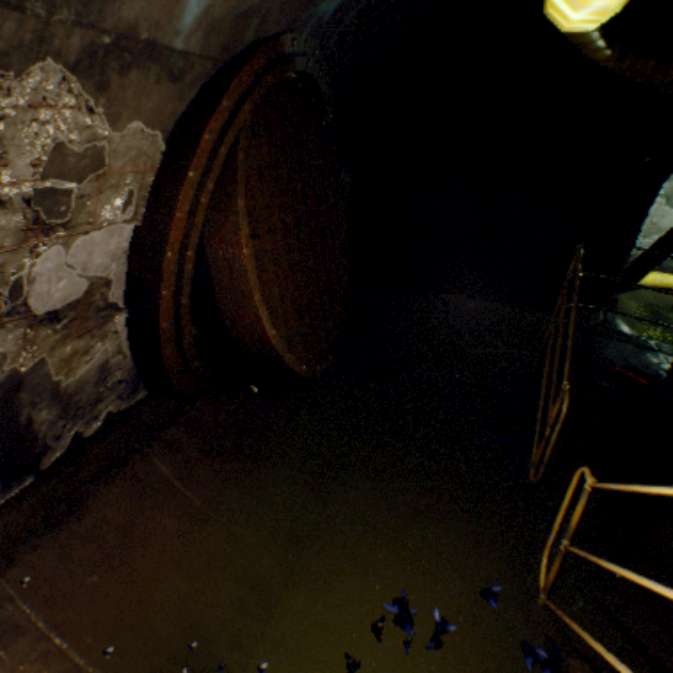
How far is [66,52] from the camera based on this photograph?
2265mm

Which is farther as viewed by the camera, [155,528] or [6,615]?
[155,528]

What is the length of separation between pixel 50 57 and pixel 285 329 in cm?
254

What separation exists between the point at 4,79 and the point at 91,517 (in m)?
2.64

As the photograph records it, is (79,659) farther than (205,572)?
No

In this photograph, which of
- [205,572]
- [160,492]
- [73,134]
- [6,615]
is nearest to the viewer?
[73,134]

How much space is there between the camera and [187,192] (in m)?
3.35

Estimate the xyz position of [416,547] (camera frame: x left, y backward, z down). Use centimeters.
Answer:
(-64, -482, 160)

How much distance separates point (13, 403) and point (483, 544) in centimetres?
376

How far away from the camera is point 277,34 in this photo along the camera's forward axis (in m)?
3.77

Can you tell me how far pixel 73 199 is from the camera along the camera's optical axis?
2788 mm

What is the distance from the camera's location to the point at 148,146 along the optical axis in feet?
10.4

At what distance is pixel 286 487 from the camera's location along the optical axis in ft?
15.9

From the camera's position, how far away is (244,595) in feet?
12.7

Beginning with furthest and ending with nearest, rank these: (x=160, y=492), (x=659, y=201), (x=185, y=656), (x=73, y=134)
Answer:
(x=659, y=201), (x=160, y=492), (x=185, y=656), (x=73, y=134)

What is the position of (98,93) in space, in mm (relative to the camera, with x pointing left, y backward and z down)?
(1136, -2574, -1170)

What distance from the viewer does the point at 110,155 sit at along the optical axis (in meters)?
2.89

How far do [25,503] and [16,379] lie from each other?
30.2 inches

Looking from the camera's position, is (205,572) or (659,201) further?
(659,201)

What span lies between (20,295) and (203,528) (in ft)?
7.08

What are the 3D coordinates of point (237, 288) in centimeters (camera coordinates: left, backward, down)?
(64, -369, -34)

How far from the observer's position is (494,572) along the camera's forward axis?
4.79 m

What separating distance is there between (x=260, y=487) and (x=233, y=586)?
914 mm
